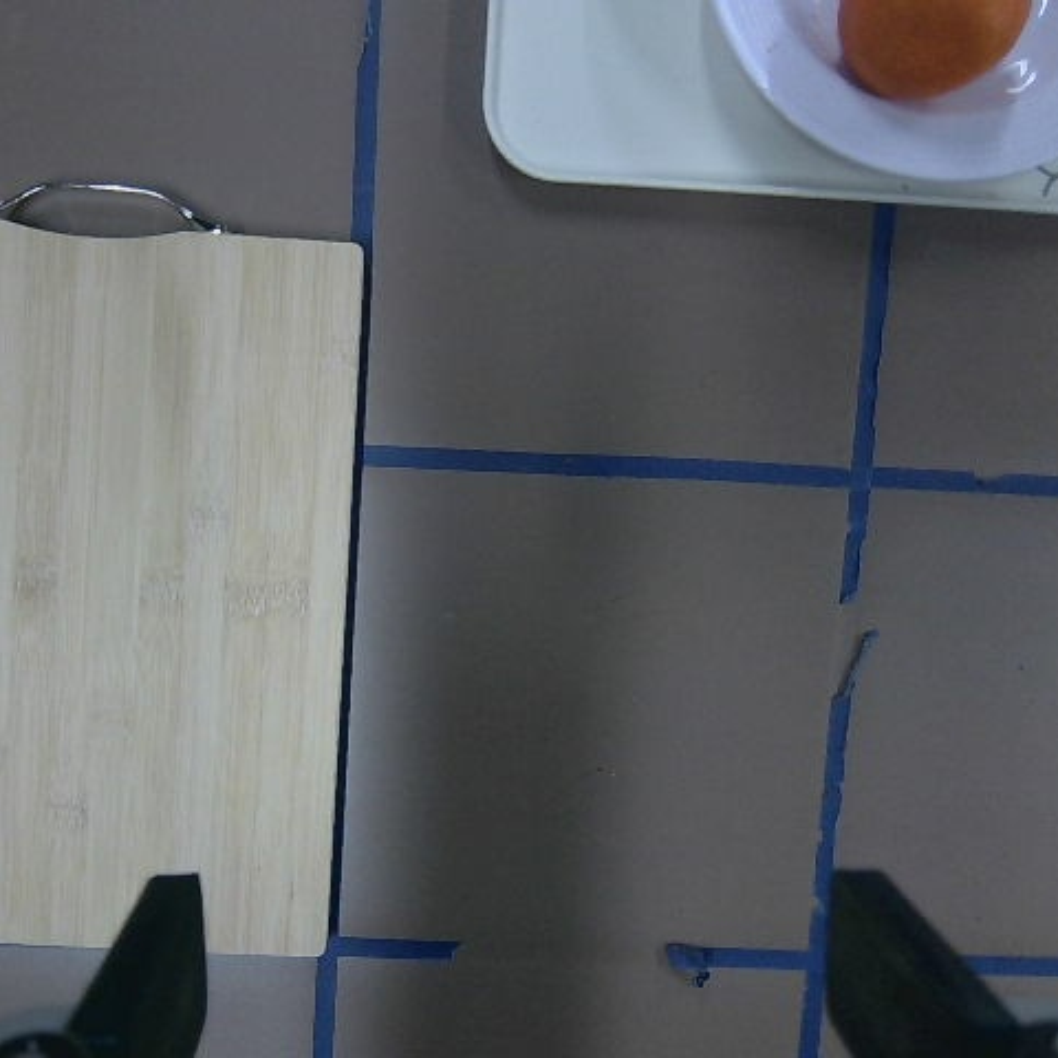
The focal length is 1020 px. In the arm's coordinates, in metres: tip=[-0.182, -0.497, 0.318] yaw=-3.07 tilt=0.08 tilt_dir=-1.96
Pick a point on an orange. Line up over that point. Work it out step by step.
Orange: at (929, 36)
Going straight down, the gripper lands at: (435, 626)
Error right in the image ≈ 0.203 m
Error up in the image ≈ 0.246 m
Image right, in the arm's axes = (cos(yaw), sin(yaw)) = (cos(-3.07), sin(-3.07)) = (-0.997, -0.072)
Image up, in the arm's axes = (-sin(yaw), cos(yaw)) = (0.072, -0.997)
Move = error right × image right + error up × image up = 0.203 × (-0.997, -0.072) + 0.246 × (0.072, -0.997) = (-0.185, -0.260) m
New position = tip + move = (-0.182, -0.497) + (-0.185, -0.260) = (-0.367, -0.757) m
Distance to move = √((-0.185)² + (-0.260)²) = 0.319 m
Lined up before moving (within 0.02 m)? 0.319 ≥ 0.02, so no
